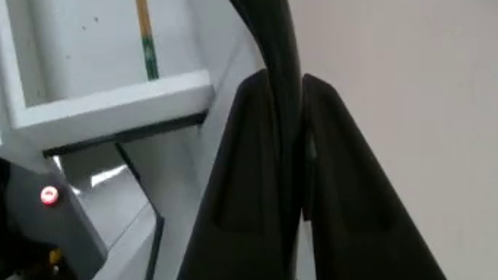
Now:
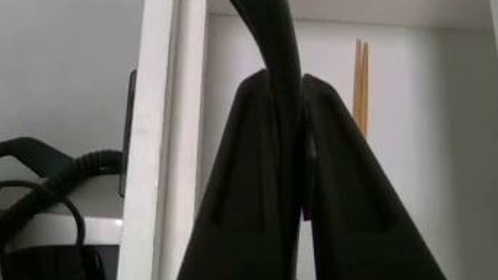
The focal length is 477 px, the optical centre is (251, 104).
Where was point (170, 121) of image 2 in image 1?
out of view
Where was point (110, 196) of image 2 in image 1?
out of view
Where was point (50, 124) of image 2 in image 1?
out of view
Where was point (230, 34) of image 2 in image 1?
out of view
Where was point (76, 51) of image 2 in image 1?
out of view
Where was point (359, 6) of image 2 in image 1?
out of view
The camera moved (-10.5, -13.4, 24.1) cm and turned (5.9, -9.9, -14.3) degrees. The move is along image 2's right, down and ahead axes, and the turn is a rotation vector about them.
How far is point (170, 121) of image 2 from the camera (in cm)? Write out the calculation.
Match in image 1: out of view, so can't triangulate
Estimated depth ~ 27.3 cm
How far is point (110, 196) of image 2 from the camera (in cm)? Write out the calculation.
Match in image 1: out of view, so can't triangulate
Estimated depth ~ 57.2 cm
